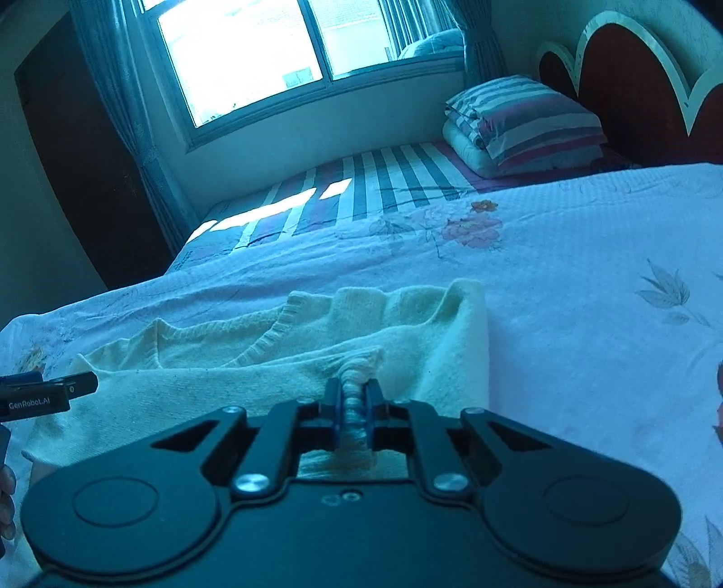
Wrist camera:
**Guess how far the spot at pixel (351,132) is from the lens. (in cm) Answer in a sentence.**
The camera is separated from the spot at pixel (351,132) by 162.4 cm.

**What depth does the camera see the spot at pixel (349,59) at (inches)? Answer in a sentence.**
The camera is separated from the spot at pixel (349,59) by 92.3 in.

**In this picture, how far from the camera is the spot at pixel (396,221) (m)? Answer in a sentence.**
The range from the camera to the spot at pixel (396,221) is 0.350 m.

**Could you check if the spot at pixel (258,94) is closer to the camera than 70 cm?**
no

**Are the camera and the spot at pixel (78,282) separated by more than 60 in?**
yes

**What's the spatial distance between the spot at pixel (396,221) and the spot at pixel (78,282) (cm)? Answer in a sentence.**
The distance of the spot at pixel (396,221) from the spot at pixel (78,282) is about 264.8 cm.

